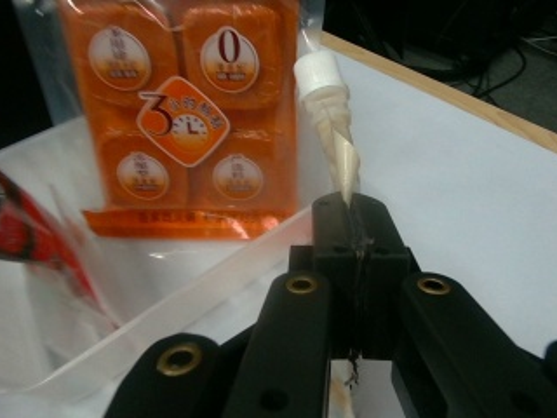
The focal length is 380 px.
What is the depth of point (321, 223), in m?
0.09
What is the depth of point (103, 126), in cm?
25.6
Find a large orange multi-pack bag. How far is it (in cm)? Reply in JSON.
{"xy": [183, 61], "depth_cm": 23.1}
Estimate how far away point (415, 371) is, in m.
0.07
